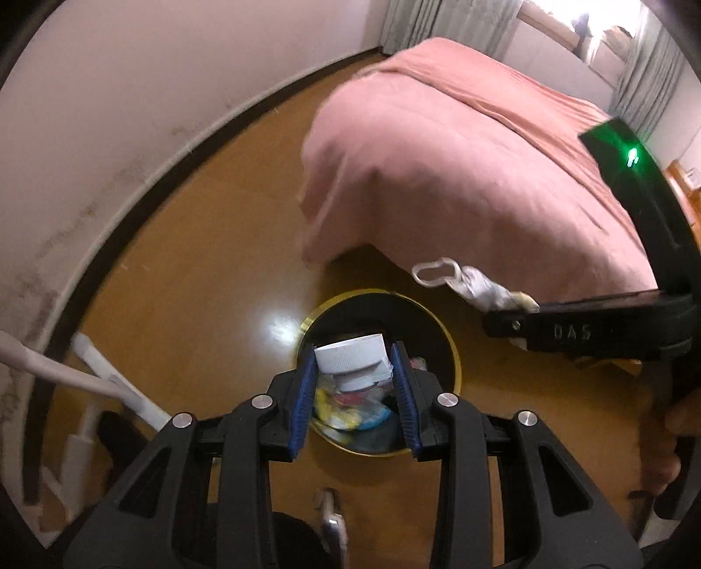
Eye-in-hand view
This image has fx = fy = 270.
### So how far away from us is the wooden floor at [197, 280] in this picture?
23.9 inches

### depth check: the surface at [425, 468] beyond the white bottle cap at [351, 361]? Yes or no?
yes

### Tell me the distance from the viewpoint to the surface at [430, 221].
13.4 inches

### Give the depth of the surface at [352, 83] relative to the camera.
16.0 inches

### The surface at [176, 208] further away than the surface at [123, 219]? Yes or no?
yes

### From where the camera sits, does the surface at [191, 349] lie nearer than the surface at [297, 388]? Yes or no?
no

